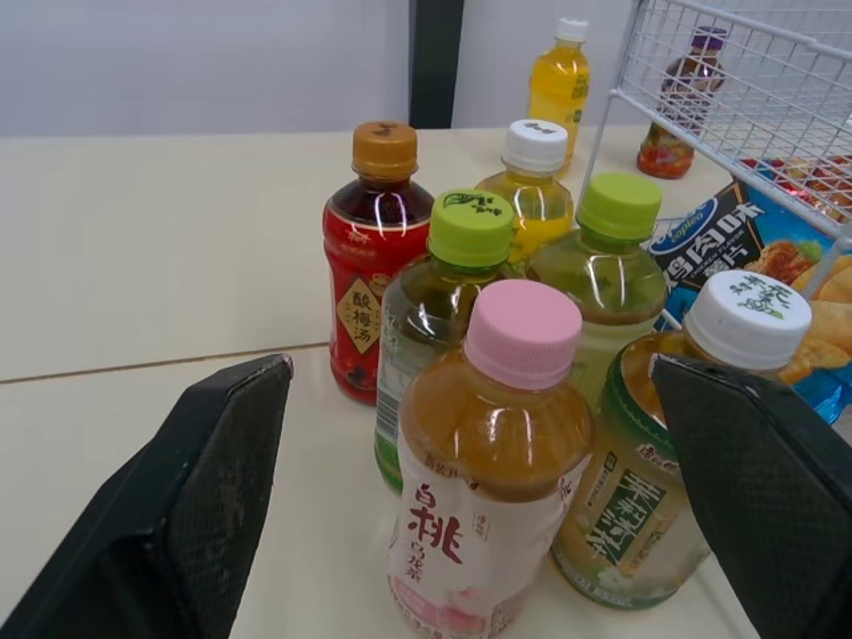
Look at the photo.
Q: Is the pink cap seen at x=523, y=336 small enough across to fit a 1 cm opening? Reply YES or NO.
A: NO
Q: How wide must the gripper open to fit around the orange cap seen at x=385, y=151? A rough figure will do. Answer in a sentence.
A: A gripper closing on the orange cap seen at x=385, y=151 needs an opening of about 3 cm.
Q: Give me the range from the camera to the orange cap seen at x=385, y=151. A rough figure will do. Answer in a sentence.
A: The image puts the orange cap seen at x=385, y=151 at a depth of 23 cm.
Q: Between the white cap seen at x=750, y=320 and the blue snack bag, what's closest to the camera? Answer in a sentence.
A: Comparing the white cap seen at x=750, y=320 and the blue snack bag, the smaller distance from the camera belongs to the white cap.
